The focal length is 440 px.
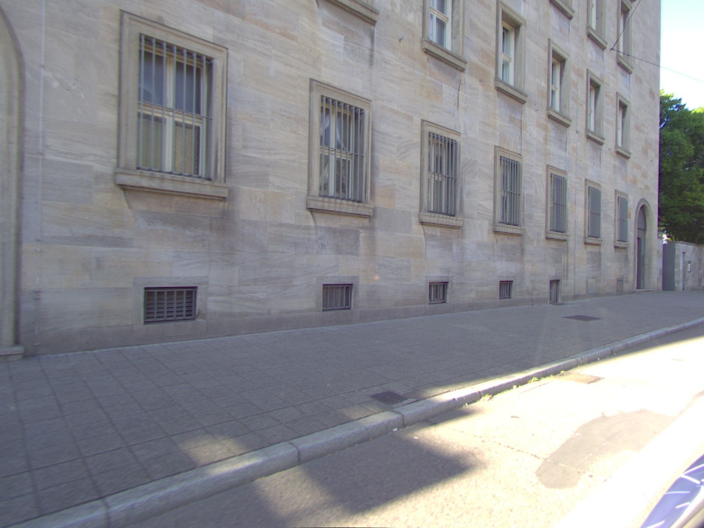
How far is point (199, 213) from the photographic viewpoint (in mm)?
6972

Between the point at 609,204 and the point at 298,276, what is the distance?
16177 mm

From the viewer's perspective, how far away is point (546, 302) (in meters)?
14.8

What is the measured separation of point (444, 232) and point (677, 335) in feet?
18.4

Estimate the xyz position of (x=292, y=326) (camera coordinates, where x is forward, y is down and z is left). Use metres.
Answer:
(8.12, 1.12, 1.11)

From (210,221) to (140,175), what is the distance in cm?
125

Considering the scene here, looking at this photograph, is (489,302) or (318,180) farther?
(489,302)

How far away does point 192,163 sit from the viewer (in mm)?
7157

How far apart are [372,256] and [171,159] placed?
14.8ft

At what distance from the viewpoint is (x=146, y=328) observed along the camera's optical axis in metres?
6.45

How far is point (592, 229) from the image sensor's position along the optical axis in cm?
1749

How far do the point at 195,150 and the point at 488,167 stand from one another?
8465 mm

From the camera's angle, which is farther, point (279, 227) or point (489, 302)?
point (489, 302)

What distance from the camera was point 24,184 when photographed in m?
5.44

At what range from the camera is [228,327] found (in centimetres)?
727

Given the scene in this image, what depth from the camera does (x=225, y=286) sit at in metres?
7.25

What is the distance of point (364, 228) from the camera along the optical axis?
9.35m

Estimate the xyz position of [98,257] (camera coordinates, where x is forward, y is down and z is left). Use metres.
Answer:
(6.02, -0.09, 3.54)

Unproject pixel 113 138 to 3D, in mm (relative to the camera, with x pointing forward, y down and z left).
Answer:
(6124, -1719, 3397)

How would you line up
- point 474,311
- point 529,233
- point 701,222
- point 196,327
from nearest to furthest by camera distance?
1. point 196,327
2. point 474,311
3. point 529,233
4. point 701,222

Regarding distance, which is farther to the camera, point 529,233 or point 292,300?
point 529,233

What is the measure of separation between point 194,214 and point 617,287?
19088 millimetres

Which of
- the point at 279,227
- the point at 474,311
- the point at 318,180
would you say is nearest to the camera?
the point at 279,227
